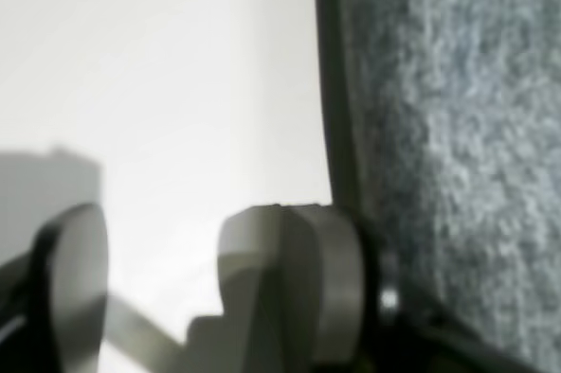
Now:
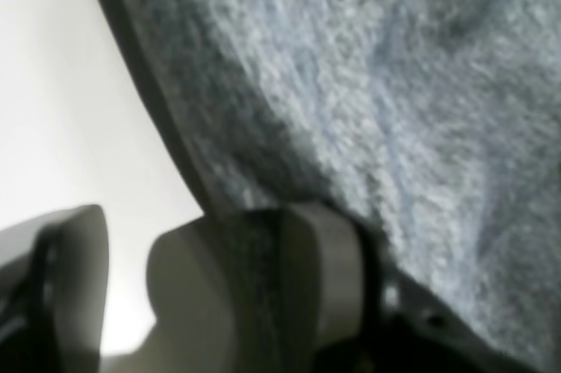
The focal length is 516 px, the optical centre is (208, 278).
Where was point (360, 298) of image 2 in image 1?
on the gripper
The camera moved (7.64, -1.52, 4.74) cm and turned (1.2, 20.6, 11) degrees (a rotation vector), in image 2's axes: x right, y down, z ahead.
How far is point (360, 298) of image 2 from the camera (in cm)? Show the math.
In image 1: it moves with the camera, so can't triangulate
Depth ~ 8.3 cm
